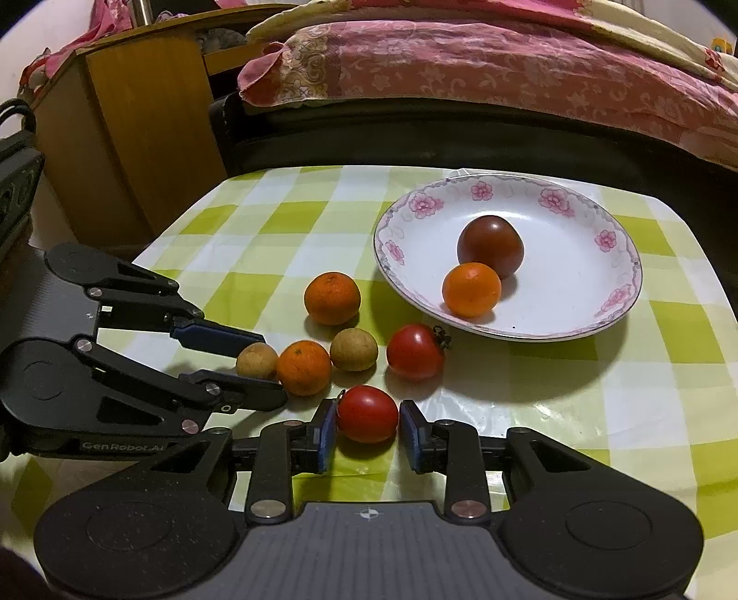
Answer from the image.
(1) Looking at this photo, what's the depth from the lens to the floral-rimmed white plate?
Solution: Roughly 19.8 cm.
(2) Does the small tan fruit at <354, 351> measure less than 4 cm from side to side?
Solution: Yes.
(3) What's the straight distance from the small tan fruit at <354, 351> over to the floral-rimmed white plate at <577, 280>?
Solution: That's roughly 15.4 cm.
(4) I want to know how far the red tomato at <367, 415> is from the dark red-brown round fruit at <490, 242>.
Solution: I'd say 12.3 cm.
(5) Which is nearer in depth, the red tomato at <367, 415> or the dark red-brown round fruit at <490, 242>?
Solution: The red tomato is nearer the lens.
